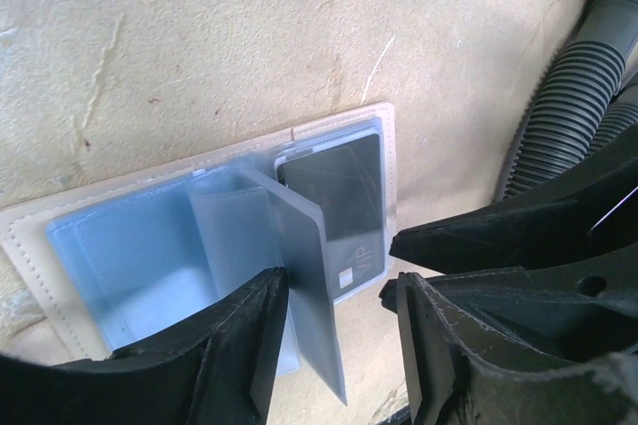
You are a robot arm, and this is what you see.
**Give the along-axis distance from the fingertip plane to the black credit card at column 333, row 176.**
about 5.0 cm

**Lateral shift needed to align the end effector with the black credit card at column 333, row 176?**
left: 0.5 cm

